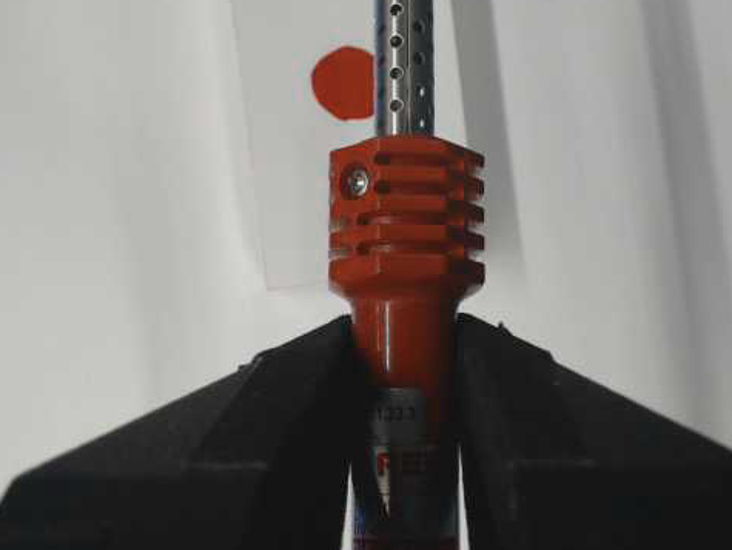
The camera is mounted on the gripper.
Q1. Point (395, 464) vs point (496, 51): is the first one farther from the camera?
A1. No.

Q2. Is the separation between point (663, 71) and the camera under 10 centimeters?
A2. No.

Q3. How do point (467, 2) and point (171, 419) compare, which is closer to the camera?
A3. Point (171, 419).

